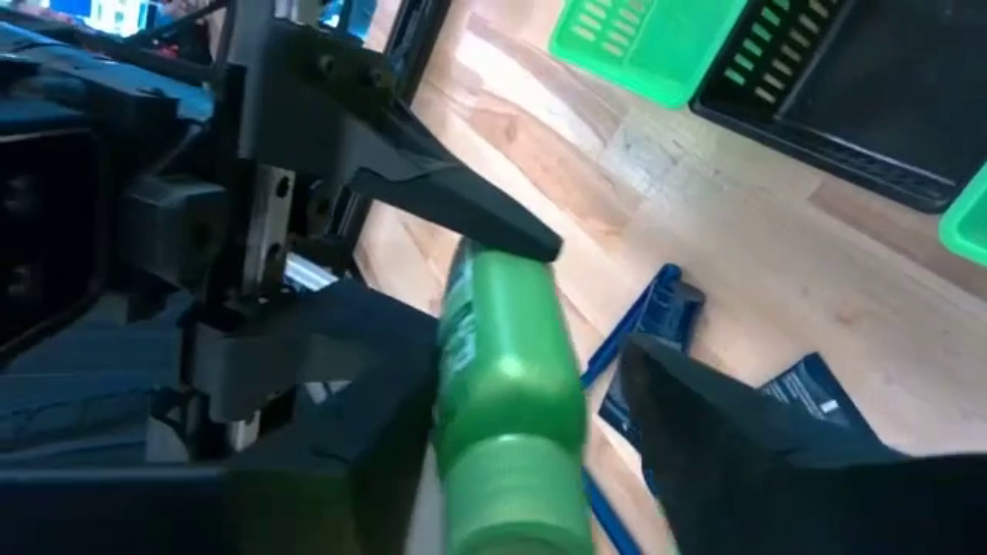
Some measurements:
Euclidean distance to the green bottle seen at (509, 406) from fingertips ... 1.3 in.
